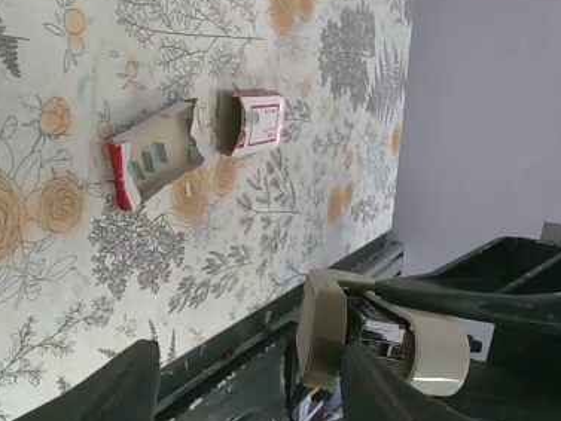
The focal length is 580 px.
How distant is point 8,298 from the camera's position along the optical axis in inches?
9.68

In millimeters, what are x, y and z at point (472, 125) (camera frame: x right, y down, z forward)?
(261, -114, 811)

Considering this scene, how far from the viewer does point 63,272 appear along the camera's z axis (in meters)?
0.274

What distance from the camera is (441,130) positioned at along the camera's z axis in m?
0.827

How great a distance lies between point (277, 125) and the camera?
1.415 feet

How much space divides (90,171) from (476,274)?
0.185 meters

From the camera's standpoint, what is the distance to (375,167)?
70.7 cm

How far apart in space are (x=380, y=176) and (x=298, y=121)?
26.3 cm

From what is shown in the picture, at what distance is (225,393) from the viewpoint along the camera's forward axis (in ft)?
1.423

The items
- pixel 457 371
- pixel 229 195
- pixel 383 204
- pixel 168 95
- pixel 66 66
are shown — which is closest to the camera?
pixel 457 371

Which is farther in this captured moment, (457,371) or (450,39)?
(450,39)

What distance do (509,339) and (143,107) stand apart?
0.704ft

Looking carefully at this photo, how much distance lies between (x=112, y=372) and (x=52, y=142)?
0.179 metres

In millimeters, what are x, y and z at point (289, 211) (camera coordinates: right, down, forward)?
(7, 2, 503)

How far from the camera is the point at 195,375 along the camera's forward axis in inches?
15.79

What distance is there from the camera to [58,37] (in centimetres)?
25.9

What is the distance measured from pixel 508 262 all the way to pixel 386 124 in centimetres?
53.1

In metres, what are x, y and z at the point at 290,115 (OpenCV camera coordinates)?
(0.008, -0.076, 0.482)

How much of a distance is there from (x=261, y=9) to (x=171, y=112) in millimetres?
134

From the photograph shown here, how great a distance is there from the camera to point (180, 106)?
332mm

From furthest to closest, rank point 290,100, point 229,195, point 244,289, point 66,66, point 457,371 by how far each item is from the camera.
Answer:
point 290,100
point 244,289
point 229,195
point 66,66
point 457,371

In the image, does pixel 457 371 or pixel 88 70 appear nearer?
pixel 457 371

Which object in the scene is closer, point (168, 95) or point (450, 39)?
point (168, 95)
